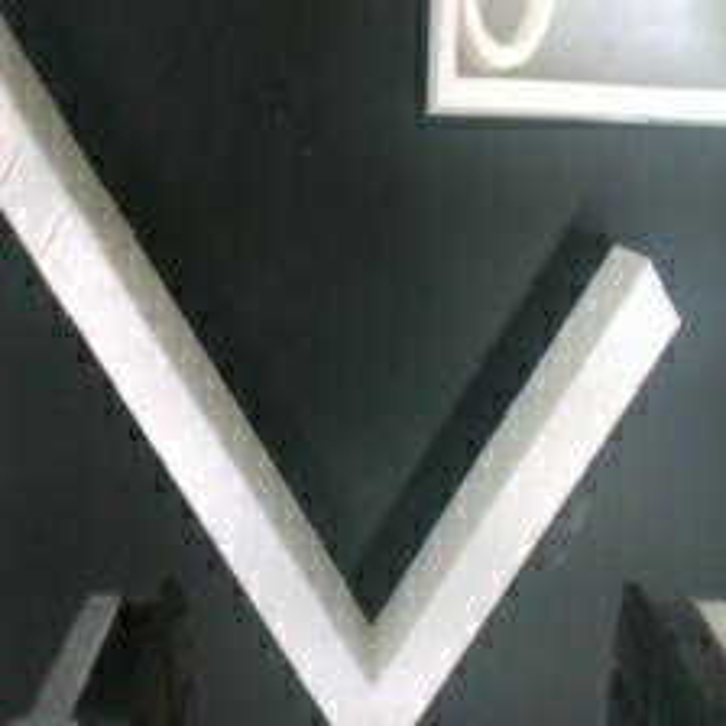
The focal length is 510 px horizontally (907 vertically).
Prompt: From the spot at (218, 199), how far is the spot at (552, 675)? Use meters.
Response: about 0.204m

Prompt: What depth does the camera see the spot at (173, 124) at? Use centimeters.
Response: about 21.8cm

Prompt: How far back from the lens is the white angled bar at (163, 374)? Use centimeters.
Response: about 19.9cm

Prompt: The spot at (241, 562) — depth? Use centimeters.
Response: about 20.9cm

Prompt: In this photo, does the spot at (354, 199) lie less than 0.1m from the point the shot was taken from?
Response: no

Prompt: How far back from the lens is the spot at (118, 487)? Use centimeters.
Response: about 23.9cm

